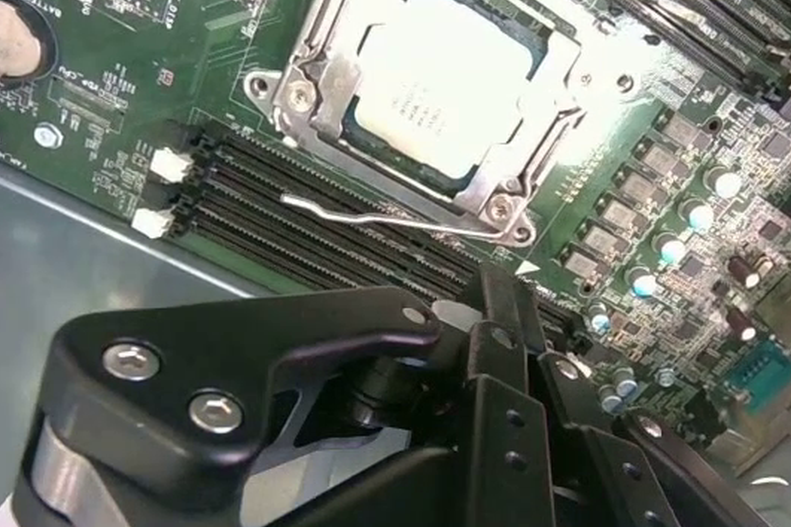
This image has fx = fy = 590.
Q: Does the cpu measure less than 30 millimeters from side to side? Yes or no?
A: no
